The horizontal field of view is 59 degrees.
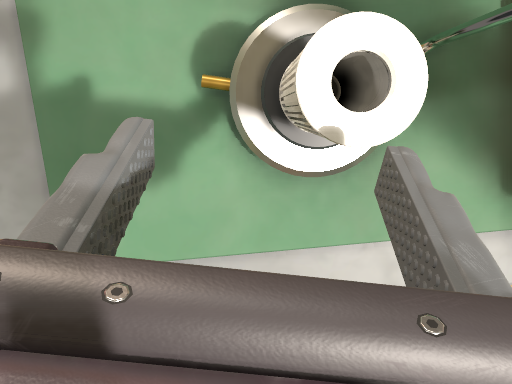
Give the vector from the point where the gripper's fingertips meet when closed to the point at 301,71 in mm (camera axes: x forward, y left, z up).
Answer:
(31, -15, 39)

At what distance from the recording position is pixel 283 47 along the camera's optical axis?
1.032 ft

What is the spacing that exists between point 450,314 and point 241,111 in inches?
11.08

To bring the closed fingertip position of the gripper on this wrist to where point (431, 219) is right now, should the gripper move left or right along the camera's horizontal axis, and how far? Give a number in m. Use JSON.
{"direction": "right", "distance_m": 0.043}

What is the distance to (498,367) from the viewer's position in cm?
6.6

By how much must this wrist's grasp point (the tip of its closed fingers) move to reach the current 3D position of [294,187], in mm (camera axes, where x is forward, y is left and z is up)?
(213, -28, -9)

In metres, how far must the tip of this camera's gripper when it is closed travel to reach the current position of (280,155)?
0.184

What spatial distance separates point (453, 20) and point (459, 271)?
12.30 inches

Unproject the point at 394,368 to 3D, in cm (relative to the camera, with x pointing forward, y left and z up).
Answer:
(6.4, -2.0, -2.5)

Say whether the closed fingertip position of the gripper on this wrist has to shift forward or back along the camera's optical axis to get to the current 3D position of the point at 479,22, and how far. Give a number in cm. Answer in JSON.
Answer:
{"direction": "forward", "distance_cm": 10.2}

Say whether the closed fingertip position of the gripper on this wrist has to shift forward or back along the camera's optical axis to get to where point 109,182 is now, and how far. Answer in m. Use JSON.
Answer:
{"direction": "back", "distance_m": 0.043}

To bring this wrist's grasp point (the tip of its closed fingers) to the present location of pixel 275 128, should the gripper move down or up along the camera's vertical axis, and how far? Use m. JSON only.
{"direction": "up", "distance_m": 0.033}

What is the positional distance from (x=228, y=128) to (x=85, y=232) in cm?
27.2

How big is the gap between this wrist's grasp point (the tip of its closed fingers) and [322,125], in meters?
0.047

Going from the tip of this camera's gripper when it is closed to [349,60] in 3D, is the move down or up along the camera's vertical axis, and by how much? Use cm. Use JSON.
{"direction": "up", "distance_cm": 5.5}

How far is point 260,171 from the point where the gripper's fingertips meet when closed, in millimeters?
210

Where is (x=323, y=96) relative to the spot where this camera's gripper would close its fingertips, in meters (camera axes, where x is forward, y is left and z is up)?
(0.033, -0.025, 0.029)

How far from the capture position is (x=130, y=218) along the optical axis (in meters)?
0.137

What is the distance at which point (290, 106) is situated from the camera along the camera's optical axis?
256 mm

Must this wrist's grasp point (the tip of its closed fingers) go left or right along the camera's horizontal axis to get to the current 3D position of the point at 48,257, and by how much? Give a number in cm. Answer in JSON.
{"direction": "left", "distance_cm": 3.9}
